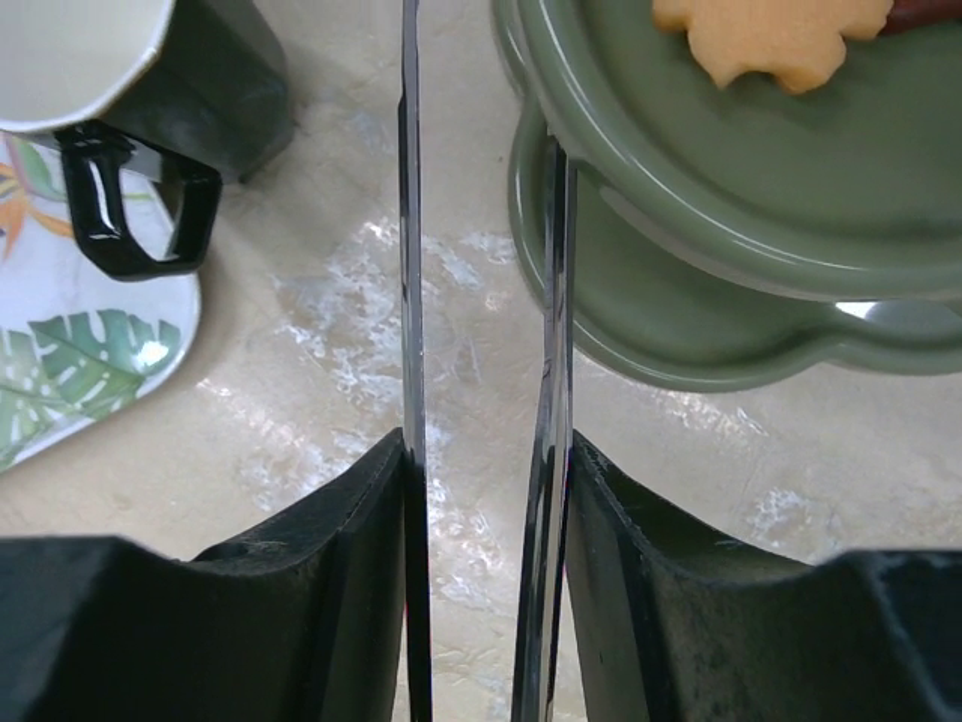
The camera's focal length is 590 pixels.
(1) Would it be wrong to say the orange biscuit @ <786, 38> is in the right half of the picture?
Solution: no
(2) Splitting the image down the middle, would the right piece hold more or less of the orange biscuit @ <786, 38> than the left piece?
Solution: more
